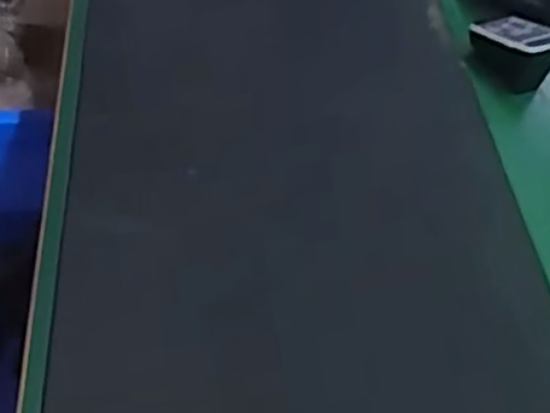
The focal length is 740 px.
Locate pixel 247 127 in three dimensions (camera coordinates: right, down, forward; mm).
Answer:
(-22, -57, 550)

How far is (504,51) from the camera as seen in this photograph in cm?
59.6

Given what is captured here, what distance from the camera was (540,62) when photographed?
1.948ft

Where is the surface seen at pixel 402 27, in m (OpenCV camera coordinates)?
(0.096, -0.139, 0.618)

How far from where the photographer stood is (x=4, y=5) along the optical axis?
1.033m

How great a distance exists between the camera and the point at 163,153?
1.727ft

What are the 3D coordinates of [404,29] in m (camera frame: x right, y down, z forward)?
(0.097, -0.137, 0.617)

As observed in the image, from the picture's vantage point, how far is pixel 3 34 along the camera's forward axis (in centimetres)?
102.5

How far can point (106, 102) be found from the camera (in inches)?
20.25

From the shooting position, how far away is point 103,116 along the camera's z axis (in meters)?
0.508

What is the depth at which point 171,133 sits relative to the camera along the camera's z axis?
52.7 centimetres

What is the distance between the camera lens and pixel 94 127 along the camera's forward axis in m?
0.506
